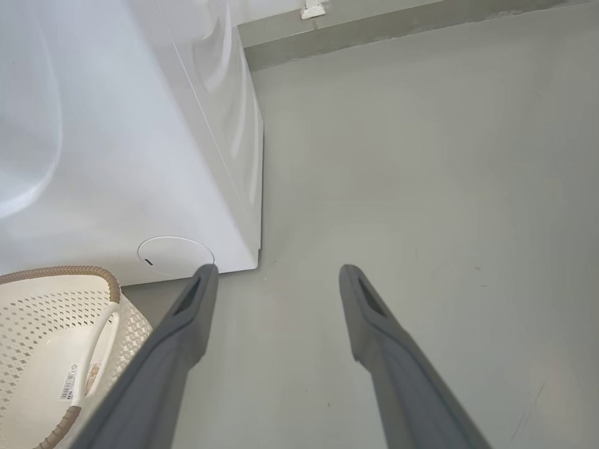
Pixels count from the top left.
Looking through the camera, pixel (359, 161) is about 58 centimeters away.
The camera sees the washing machine @ (120, 125) at a depth of 25 centimeters.
From the camera's viewpoint, the closer of pixel (520, 227) and pixel (415, 174) is pixel (520, 227).
From the lens, pixel (526, 235) is about 44 centimeters away.
In the comparison between pixel (530, 202) and pixel (62, 173), the closer to the camera is pixel (62, 173).
Relative to the camera, pixel (312, 218) sits at a depth of 52 centimeters.
